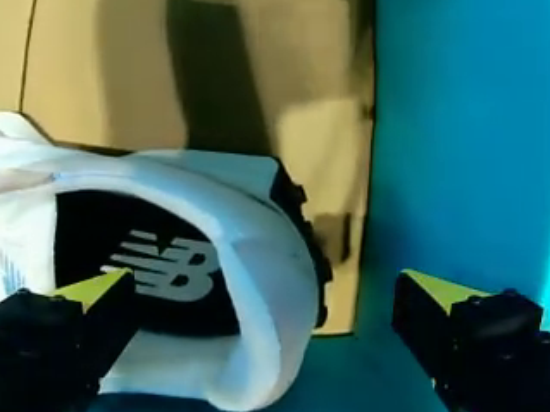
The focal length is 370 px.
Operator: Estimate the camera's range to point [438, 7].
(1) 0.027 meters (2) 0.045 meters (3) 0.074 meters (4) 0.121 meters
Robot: 4
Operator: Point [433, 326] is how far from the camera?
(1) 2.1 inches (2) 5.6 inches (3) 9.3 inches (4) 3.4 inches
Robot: 4
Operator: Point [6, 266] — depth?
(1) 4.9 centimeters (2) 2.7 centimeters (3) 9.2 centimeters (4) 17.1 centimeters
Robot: 3
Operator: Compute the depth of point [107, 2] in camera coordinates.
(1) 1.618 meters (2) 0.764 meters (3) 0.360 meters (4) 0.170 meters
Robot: 4
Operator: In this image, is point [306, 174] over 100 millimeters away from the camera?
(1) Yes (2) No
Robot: 1
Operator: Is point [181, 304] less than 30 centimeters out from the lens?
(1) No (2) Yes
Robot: 2
